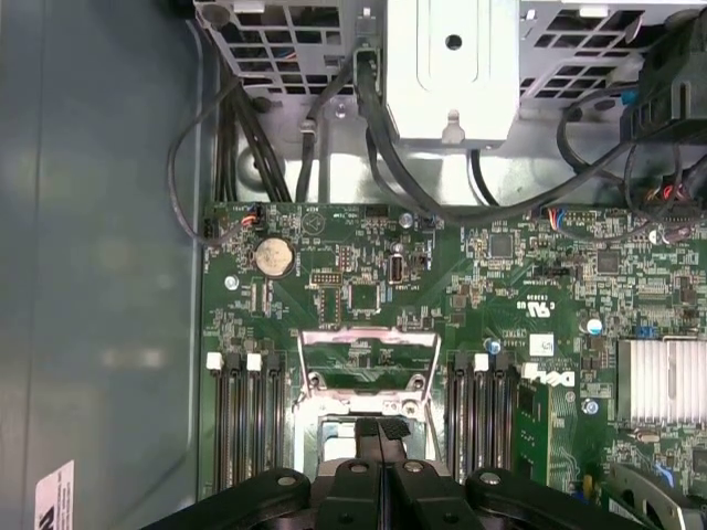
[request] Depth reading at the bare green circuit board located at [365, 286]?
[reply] About 238 millimetres.
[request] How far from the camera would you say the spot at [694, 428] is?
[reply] 233 millimetres.
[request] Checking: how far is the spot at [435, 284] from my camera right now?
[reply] It's 238 millimetres away.
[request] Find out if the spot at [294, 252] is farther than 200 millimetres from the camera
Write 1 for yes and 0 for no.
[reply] 1
